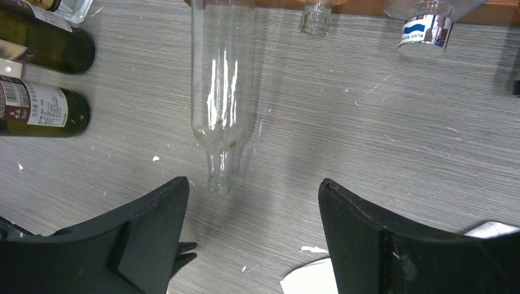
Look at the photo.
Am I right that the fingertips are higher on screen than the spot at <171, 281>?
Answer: yes
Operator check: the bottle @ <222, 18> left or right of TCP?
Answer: left
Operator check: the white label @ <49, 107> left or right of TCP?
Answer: left
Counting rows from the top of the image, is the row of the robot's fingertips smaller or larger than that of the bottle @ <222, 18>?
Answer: larger
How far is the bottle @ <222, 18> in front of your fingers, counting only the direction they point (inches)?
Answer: 8.1
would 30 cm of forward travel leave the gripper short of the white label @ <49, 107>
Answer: no
